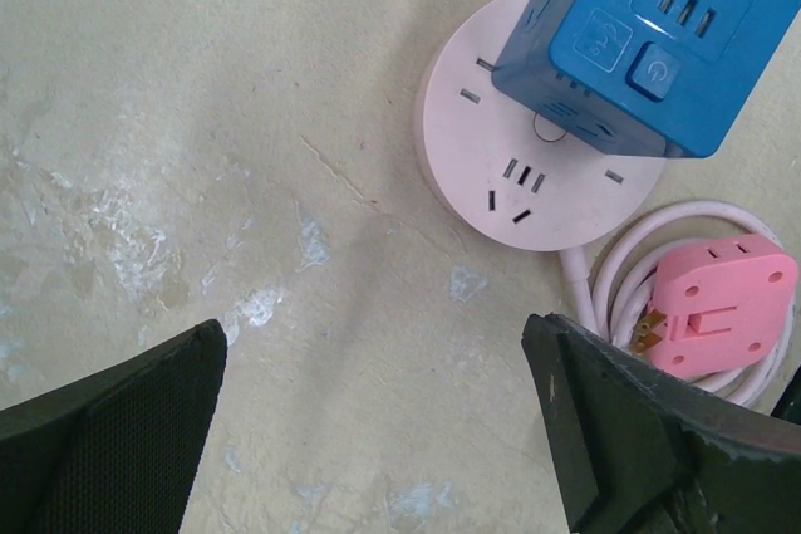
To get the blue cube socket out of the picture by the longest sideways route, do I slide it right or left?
left
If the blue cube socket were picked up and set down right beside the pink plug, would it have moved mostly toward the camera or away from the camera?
away from the camera
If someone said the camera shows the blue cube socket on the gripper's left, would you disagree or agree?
disagree
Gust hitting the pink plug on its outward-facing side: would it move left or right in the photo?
left
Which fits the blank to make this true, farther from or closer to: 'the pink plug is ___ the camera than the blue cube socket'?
farther from
